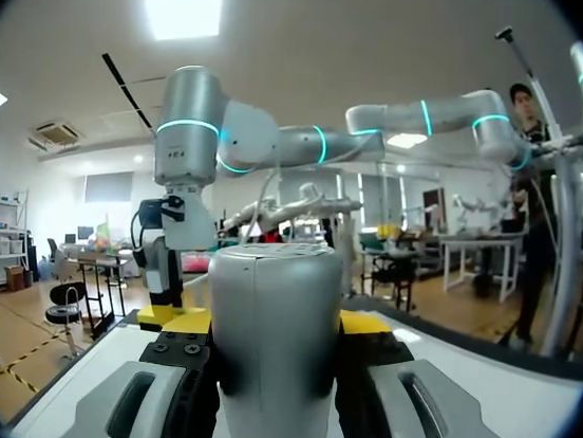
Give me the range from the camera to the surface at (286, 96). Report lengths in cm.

Roughly 259.0 cm from the viewpoint.

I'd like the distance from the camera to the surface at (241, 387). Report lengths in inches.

2.7 in, roughly.

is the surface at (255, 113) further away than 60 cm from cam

no

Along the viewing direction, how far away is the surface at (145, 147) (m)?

Roughly 3.248 m from the viewpoint.

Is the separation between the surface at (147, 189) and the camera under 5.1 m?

yes

